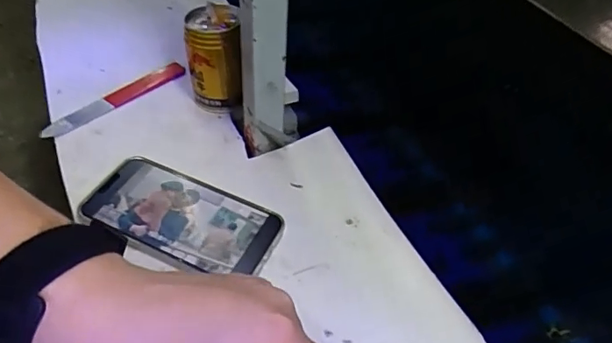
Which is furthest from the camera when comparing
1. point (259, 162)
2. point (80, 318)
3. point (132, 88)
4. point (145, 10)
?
point (145, 10)

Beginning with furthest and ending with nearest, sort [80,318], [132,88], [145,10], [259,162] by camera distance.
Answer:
[145,10], [132,88], [259,162], [80,318]

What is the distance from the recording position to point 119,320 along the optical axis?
0.199m

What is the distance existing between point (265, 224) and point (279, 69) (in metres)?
0.132

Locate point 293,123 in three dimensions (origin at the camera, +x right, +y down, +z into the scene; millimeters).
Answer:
(-14, -54, 575)

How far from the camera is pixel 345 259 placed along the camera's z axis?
421 mm

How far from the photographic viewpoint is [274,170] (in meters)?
0.478

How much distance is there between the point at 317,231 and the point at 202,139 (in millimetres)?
159

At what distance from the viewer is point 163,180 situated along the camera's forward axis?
0.451 meters

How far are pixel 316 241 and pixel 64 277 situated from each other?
0.810ft

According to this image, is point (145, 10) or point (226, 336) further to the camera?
point (145, 10)

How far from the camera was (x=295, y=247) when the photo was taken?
0.419 meters

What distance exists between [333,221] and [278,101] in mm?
118

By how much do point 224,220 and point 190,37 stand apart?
0.183m

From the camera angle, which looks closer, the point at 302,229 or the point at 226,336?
the point at 226,336

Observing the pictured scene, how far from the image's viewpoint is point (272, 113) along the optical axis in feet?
1.500

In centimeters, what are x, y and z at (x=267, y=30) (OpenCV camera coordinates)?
(-3.0, -11.3, 40.1)

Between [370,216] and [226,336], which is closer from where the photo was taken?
[226,336]

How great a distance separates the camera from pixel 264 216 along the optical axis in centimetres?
43.2

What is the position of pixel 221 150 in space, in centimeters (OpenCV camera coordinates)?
(-8.3, -2.1, 49.5)

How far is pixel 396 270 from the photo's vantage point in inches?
16.39

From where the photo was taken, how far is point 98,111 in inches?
20.55

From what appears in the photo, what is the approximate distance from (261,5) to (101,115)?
0.773 ft
